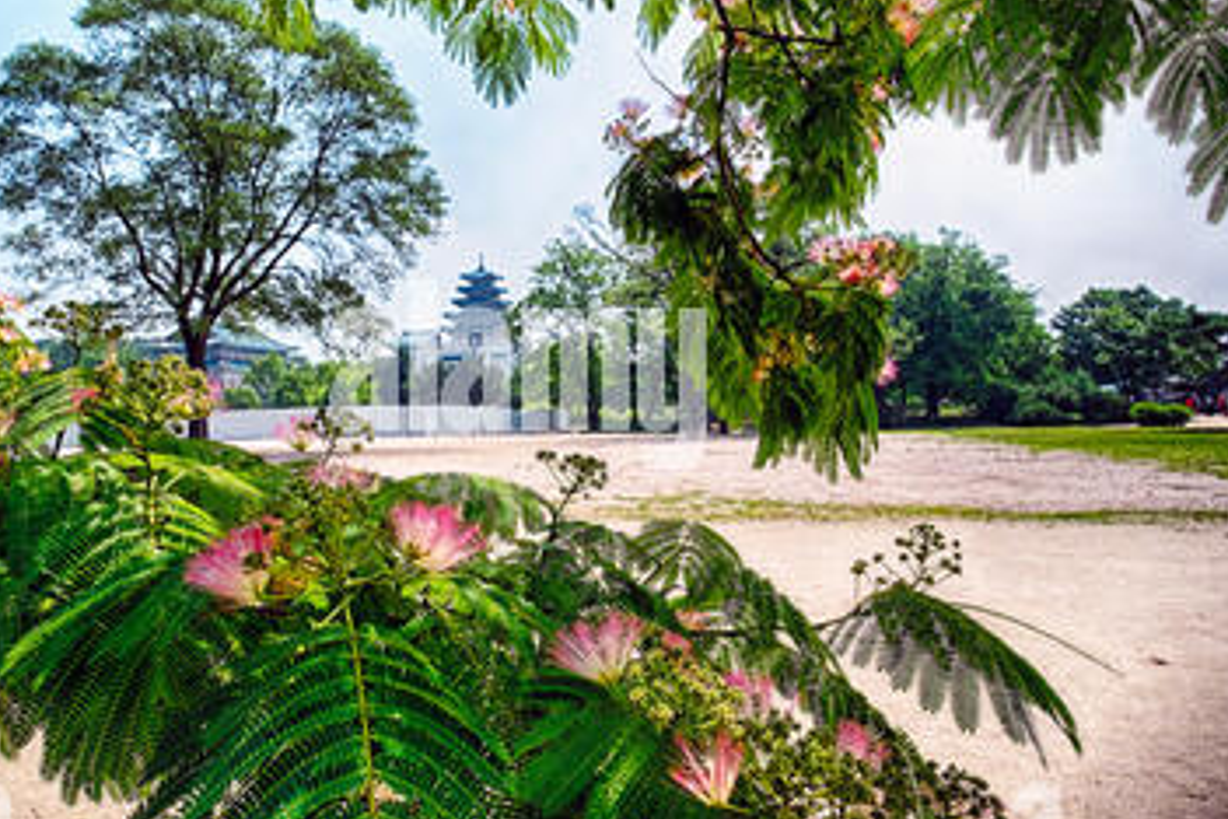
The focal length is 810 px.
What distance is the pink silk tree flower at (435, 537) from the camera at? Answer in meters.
It's about 0.377 meters away.
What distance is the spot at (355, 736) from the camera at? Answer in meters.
It's about 0.364 meters away.
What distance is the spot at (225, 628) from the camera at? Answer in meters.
It's about 0.376 meters away.
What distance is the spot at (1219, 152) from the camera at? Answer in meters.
It's about 0.434 meters away.
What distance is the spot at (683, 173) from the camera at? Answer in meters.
It's about 0.448 meters away.
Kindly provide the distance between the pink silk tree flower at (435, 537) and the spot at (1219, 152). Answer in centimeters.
Around 46.5 centimeters, point to point.
